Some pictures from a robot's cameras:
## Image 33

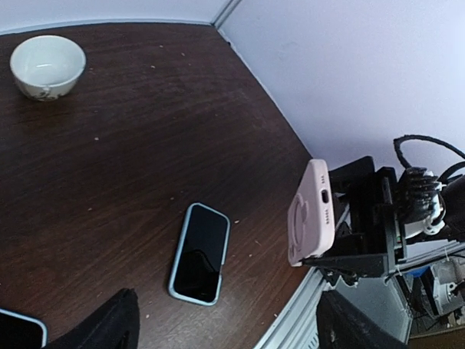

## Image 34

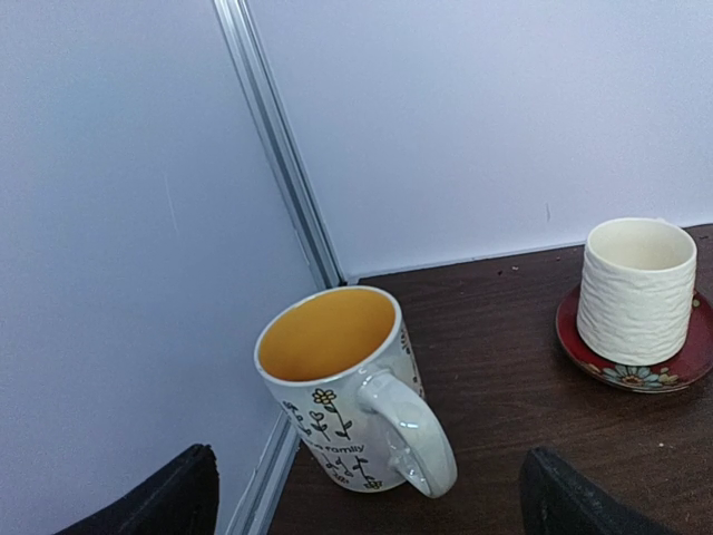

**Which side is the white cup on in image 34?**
right

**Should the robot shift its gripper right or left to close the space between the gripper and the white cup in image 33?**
left

